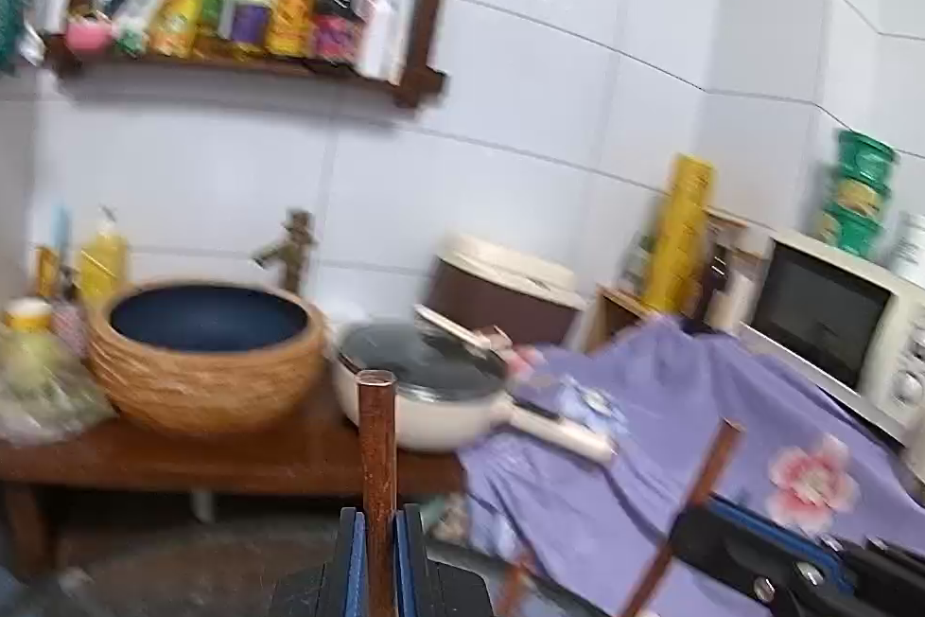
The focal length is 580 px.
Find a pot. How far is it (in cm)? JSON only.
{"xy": [449, 387], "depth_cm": 84.9}
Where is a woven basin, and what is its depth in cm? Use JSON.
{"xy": [182, 357], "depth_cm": 73.1}
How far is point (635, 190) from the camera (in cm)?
125.6
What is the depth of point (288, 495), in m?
0.814
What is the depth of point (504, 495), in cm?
87.4
